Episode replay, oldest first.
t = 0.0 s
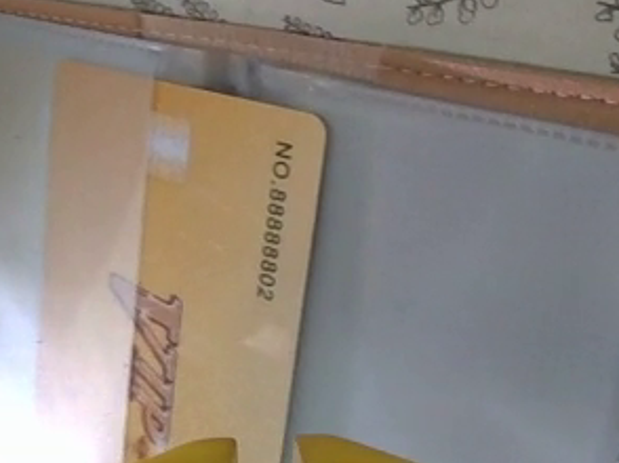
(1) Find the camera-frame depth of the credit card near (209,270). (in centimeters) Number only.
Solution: 14
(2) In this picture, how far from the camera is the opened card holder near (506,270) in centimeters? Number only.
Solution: 12
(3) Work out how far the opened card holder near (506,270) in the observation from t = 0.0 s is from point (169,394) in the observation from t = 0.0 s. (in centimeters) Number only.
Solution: 7
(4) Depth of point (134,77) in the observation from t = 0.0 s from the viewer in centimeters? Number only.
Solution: 14
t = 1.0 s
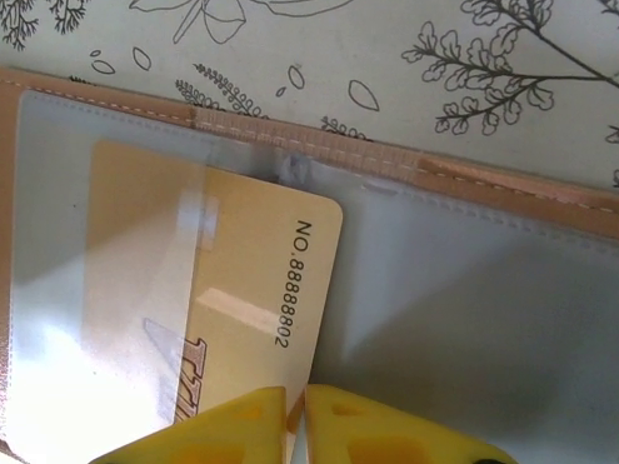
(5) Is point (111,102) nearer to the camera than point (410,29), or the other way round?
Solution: point (410,29)
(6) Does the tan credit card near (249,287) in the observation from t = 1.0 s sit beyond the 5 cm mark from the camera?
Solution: yep
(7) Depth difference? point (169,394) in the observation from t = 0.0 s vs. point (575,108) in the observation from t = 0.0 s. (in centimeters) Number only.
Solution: 4
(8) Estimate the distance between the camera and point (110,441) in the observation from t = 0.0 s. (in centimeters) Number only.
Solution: 16
